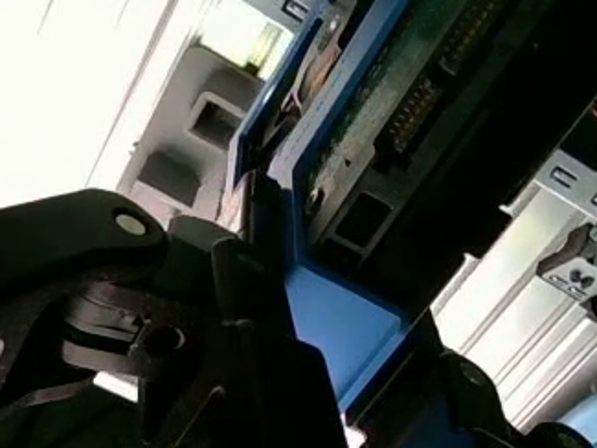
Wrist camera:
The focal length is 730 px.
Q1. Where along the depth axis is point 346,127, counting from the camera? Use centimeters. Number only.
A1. 15.1

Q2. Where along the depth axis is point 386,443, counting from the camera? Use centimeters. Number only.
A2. 12.6

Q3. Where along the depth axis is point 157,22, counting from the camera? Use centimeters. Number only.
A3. 44.2

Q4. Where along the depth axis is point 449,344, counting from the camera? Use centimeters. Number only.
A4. 54.2

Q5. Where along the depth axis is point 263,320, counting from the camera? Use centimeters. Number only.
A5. 10.2

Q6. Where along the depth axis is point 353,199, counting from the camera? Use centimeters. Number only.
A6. 13.2

